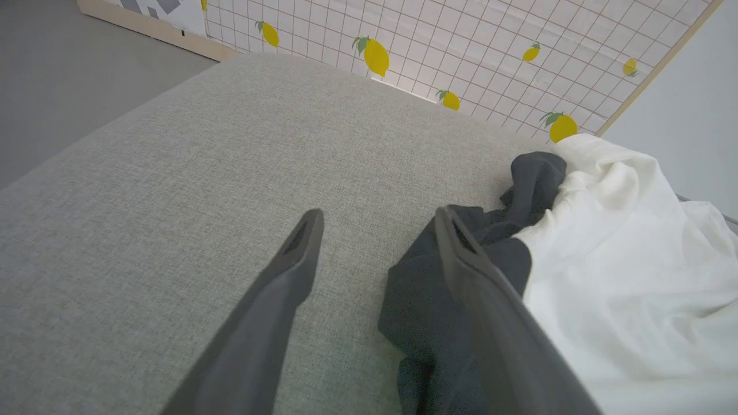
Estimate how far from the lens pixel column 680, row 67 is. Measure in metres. 0.78 m.
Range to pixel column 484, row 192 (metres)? 0.26 m.
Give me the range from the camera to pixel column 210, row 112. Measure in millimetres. 263 mm.
